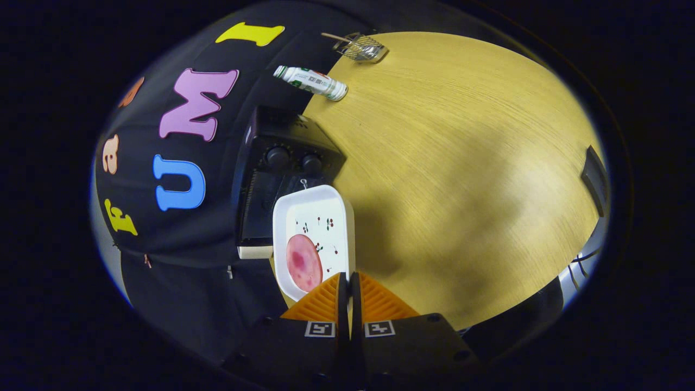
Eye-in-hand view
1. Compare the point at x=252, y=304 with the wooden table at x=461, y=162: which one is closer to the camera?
The wooden table at x=461, y=162.
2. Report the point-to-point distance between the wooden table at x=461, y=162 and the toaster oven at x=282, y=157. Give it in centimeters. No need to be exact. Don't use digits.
Twenty-six centimetres.
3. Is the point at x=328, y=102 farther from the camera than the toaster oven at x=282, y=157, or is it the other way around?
The point at x=328, y=102.
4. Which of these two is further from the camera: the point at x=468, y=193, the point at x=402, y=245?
The point at x=402, y=245.
